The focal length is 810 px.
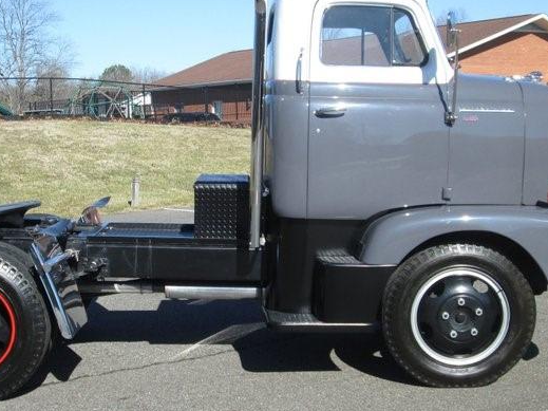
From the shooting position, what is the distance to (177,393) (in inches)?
193

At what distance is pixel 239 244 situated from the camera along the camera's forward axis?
5214 mm

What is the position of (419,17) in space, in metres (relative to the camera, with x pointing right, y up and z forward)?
(0.91, 1.18, 5.20)

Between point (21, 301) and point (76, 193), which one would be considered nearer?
point (21, 301)

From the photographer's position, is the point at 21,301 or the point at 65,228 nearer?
the point at 21,301

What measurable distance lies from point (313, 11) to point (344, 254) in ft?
5.04

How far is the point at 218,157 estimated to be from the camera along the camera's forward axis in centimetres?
2305

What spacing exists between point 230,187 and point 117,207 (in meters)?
10.2

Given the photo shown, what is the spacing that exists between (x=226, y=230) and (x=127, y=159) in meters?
16.7

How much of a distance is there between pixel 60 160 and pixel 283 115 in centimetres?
1641

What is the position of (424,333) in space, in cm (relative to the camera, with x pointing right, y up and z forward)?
(92, -78, 506)

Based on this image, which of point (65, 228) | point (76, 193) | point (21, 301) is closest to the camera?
point (21, 301)

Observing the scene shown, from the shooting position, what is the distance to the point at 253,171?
495 cm

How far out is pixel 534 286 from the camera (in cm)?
546

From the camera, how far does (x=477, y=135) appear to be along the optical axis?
5.08 m

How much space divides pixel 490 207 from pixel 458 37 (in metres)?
1.09

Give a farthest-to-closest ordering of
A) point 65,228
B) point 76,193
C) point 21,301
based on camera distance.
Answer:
point 76,193 > point 65,228 > point 21,301

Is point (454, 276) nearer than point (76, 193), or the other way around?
point (454, 276)

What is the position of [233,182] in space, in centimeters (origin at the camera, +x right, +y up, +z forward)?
(-27, 15, 536)

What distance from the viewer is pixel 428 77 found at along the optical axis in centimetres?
517

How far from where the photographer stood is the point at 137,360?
5.56 metres

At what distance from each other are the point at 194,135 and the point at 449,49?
21537mm

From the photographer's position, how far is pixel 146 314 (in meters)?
6.90
